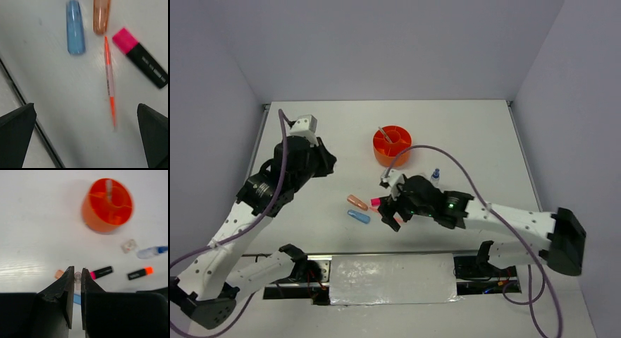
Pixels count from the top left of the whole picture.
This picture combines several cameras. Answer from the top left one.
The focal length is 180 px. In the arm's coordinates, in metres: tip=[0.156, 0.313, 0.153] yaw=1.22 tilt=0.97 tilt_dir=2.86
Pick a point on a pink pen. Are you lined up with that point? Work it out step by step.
Pink pen: at (109, 81)
Going straight down, the gripper lands at: (98, 105)
Offset right in the picture ≈ 0.018 m
Offset up in the picture ≈ 0.035 m
Picture right, in the arm's axes = (cos(yaw), sin(yaw)) = (cos(1.22), sin(1.22)) = (0.344, 0.939)
Picture up, in the arm's axes = (-sin(yaw), cos(yaw)) = (-0.939, 0.344)
Move = offset right × picture right + offset up × picture up = 0.018 × (0.344, 0.939) + 0.035 × (-0.939, 0.344) = (-0.027, 0.029) m
New position = tip + move = (0.156, 0.313) + (-0.027, 0.029) = (0.129, 0.342) m
Length of the move = √((-0.027)² + 0.029²) = 0.040 m
Lined up (within 0.02 m)? 0.040 ≥ 0.02, so no
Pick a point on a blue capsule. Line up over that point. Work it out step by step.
Blue capsule: at (75, 27)
Going straight down, the gripper lands at: (98, 105)
Offset right in the picture ≈ -0.032 m
Offset up in the picture ≈ 0.117 m
Picture right, in the arm's axes = (cos(yaw), sin(yaw)) = (cos(1.22), sin(1.22)) = (0.344, 0.939)
Picture up, in the arm's axes = (-sin(yaw), cos(yaw)) = (-0.939, 0.344)
Move = offset right × picture right + offset up × picture up = -0.032 × (0.344, 0.939) + 0.117 × (-0.939, 0.344) = (-0.121, 0.010) m
New position = tip + move = (0.156, 0.313) + (-0.121, 0.010) = (0.035, 0.323) m
Length of the move = √((-0.121)² + 0.010²) = 0.121 m
Lined up before the move (within 0.02 m)? 0.121 ≥ 0.02, so no
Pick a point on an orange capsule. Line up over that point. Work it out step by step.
Orange capsule: at (102, 4)
Going straight down, the gripper lands at: (98, 105)
Offset right in the picture ≈ 0.009 m
Offset up in the picture ≈ 0.150 m
Picture right, in the arm's axes = (cos(yaw), sin(yaw)) = (cos(1.22), sin(1.22)) = (0.344, 0.939)
Picture up, in the arm's axes = (-sin(yaw), cos(yaw)) = (-0.939, 0.344)
Move = offset right × picture right + offset up × picture up = 0.009 × (0.344, 0.939) + 0.150 × (-0.939, 0.344) = (-0.138, 0.060) m
New position = tip + move = (0.156, 0.313) + (-0.138, 0.060) = (0.018, 0.373) m
Length of the move = √((-0.138)² + 0.060²) = 0.150 m
Lined up before the move (within 0.02 m)? 0.150 ≥ 0.02, so no
